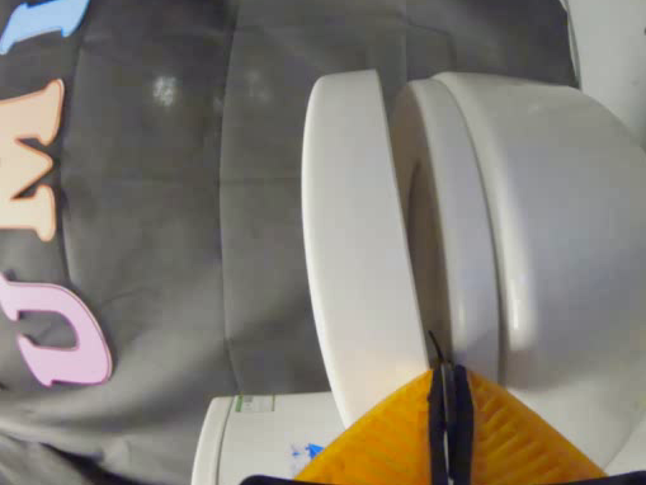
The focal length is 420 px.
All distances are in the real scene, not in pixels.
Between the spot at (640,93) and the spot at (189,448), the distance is 115.2 centimeters.
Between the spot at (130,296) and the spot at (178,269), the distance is 13.1 centimeters.
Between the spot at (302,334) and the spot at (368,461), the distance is 66.1 centimeters.
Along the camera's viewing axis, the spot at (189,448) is 80.1 centimeters out.
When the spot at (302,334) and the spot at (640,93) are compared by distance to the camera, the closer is the spot at (640,93).
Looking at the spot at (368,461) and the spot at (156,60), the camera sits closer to the spot at (368,461).
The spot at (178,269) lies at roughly 73.3 centimeters from the camera.
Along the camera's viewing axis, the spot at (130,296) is 74.4 centimeters out.
